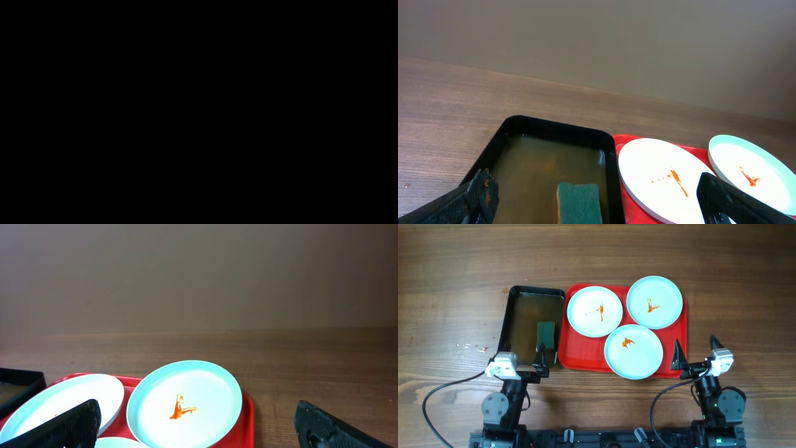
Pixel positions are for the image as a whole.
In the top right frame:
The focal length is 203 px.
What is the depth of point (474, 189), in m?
0.08
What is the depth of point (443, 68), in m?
0.51
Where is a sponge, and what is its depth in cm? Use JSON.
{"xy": [578, 202], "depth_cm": 24.2}
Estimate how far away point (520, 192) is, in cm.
26.7
